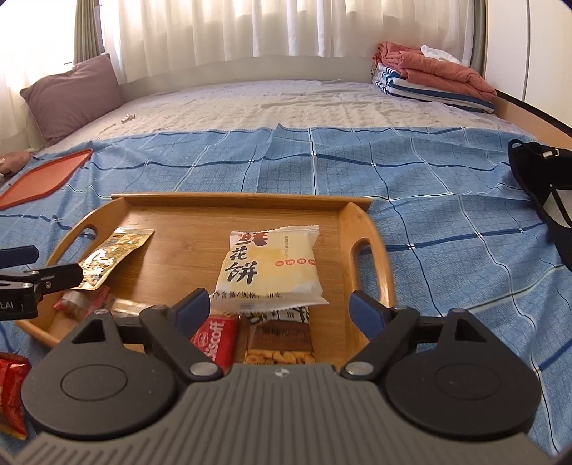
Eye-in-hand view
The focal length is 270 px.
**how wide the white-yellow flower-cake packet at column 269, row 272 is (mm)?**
79 millimetres

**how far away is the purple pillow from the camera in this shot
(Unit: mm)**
976 millimetres

